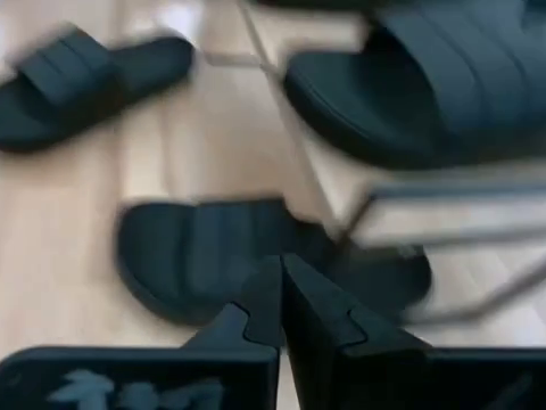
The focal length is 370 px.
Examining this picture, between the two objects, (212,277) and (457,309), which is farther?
(457,309)

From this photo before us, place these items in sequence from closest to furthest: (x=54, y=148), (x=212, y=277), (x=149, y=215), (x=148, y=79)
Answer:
(x=212, y=277), (x=149, y=215), (x=54, y=148), (x=148, y=79)

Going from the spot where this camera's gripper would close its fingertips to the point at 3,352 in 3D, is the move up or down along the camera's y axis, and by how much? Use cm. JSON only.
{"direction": "down", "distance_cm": 8.0}

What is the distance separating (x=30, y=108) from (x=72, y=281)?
0.601 ft

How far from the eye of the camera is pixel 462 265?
0.38 m

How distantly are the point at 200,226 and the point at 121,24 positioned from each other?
386mm

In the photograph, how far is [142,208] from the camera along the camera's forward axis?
0.29 metres

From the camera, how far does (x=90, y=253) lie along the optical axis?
0.29m

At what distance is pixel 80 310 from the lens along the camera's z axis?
10.32 inches

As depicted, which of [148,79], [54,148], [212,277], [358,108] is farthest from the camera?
[148,79]

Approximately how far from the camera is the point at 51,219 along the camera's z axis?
0.30 meters

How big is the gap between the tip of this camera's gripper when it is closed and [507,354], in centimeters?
7.6

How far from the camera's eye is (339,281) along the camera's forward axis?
0.972ft

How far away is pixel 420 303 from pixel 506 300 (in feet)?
0.39

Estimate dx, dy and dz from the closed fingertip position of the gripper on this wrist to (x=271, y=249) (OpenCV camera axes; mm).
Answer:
(-4, 13, 158)

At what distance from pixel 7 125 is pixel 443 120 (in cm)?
35.1

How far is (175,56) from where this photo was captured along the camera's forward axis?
0.43m

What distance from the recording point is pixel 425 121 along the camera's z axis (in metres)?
0.19

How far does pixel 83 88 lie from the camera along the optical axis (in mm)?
336

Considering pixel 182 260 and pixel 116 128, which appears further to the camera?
pixel 116 128

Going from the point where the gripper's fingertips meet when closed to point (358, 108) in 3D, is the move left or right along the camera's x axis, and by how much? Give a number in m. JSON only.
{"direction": "right", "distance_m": 0.043}

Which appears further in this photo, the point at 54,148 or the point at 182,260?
the point at 54,148

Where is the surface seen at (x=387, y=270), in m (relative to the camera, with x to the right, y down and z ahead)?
(0.093, 0.054, 0.313)

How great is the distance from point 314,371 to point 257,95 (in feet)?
1.44

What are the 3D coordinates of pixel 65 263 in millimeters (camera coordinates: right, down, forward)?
(-164, 46, 280)

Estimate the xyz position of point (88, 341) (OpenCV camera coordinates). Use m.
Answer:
(-0.131, 0.096, 0.251)

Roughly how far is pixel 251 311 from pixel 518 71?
0.651 feet
